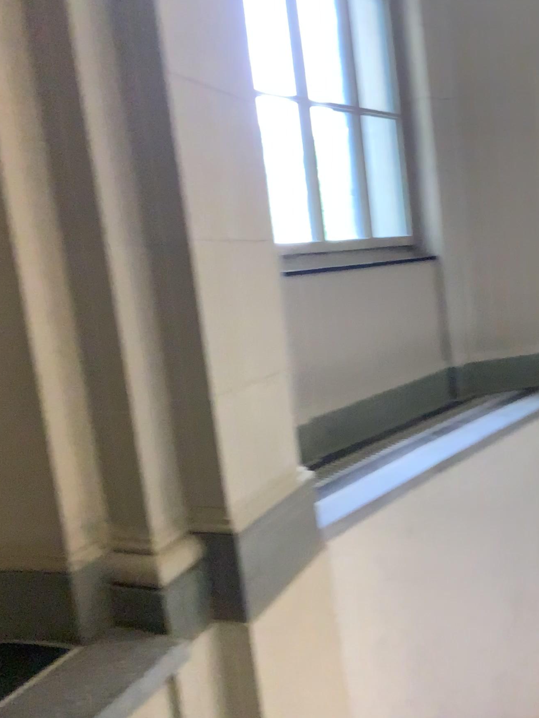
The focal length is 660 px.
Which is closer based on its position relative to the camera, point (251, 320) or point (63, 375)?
point (63, 375)

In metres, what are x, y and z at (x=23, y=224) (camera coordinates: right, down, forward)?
(-0.73, -0.40, 1.98)

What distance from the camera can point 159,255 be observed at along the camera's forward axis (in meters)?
2.15

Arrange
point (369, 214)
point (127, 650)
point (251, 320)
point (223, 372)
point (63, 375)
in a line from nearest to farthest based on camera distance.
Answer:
point (127, 650), point (63, 375), point (223, 372), point (251, 320), point (369, 214)

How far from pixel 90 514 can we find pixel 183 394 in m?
0.49

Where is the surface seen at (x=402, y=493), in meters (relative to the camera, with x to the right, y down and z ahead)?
(0.66, 0.67, 3.26)

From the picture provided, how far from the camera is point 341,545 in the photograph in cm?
288

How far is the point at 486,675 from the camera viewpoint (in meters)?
3.99

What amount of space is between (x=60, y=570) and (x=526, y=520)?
11.0 ft

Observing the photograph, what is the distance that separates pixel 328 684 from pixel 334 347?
1.99m

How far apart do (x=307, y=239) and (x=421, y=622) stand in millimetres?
2268

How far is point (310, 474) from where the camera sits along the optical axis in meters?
2.93

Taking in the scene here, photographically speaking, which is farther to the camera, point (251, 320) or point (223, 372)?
point (251, 320)

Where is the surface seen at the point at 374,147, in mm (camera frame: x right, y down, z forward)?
(739, -1482, 4621)

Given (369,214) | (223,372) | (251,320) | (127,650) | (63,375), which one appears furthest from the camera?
(369,214)

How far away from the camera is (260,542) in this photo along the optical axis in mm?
2301

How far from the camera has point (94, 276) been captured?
2.05 metres

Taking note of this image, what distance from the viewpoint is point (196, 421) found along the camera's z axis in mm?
2181

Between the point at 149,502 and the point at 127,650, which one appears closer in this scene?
the point at 127,650

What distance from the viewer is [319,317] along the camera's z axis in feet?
13.0

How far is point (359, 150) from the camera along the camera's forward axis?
449 cm

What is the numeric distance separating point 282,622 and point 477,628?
6.67ft

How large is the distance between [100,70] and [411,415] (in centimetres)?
309
